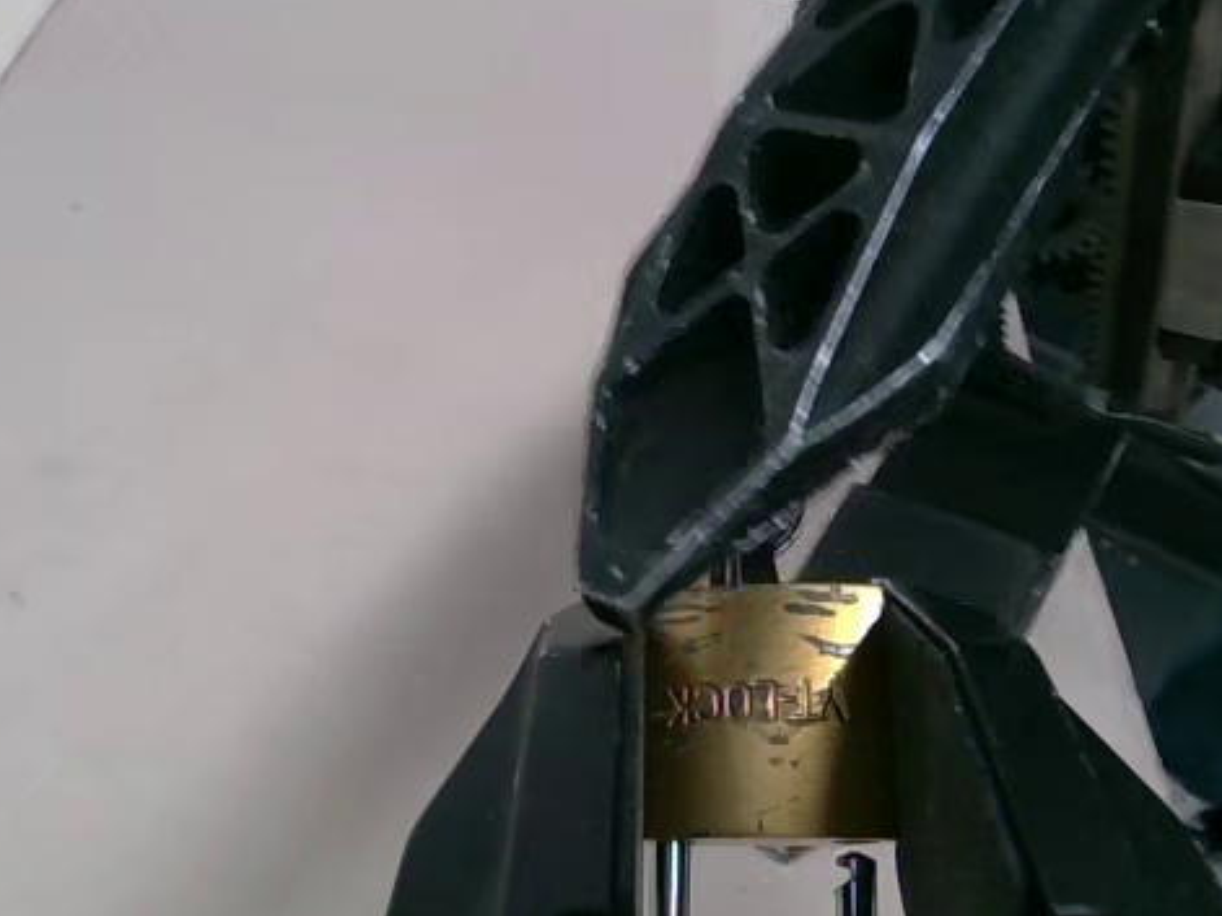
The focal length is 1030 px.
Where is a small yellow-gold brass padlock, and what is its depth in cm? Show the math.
Pixel: (764, 746)
Opposite edges: (767, 587), (767, 839)
Apparent size = 839 - 587 = 252 px
Physical size ≈ 2.3 cm
Distance = focal length · physical size / apparent size = 1030 · 2.3 / 252 = 9.4 cm
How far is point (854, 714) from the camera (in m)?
0.09
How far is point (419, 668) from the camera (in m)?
0.25
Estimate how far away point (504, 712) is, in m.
0.08
